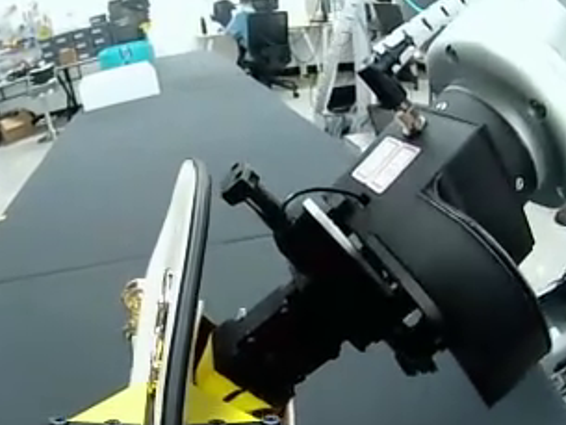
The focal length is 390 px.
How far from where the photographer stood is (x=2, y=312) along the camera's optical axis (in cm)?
39.8

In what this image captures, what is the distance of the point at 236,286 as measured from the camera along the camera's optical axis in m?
0.45

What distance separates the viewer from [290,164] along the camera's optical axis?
0.74 metres

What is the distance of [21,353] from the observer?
1.127ft

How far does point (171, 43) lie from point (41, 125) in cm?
218.7

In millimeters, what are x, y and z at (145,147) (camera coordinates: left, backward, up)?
(322, -892, 160)

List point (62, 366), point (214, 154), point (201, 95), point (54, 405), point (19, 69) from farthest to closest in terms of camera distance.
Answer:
point (19, 69), point (201, 95), point (214, 154), point (62, 366), point (54, 405)

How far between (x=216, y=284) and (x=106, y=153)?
611mm

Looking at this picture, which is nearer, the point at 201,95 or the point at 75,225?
the point at 75,225

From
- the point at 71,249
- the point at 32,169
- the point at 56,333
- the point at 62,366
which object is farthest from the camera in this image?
the point at 32,169

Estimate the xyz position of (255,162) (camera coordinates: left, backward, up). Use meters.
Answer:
(0.052, -0.763, 0.097)

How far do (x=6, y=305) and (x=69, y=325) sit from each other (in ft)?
0.39

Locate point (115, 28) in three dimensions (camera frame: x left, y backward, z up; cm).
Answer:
(206.2, -454.6, 254.3)

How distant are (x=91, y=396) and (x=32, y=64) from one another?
573.5 centimetres

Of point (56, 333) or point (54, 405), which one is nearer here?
point (54, 405)

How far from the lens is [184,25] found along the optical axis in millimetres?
4998

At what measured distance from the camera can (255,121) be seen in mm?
990

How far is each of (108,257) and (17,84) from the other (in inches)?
216.30

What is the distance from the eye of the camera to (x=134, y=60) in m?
2.08

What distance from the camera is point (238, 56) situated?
466.2 centimetres

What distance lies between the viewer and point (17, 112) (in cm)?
451.1

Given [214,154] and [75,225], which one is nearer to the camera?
[75,225]

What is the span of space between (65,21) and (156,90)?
463.3 centimetres
